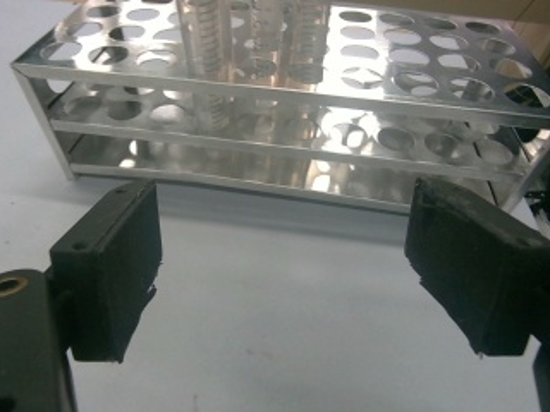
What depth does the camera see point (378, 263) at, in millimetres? 189 mm
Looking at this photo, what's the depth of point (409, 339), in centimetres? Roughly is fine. 16 cm
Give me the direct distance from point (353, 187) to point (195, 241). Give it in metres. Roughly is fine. 0.09 m
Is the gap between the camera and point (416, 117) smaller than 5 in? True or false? false
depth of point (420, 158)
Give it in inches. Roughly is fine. 7 in
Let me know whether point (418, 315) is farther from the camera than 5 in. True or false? true
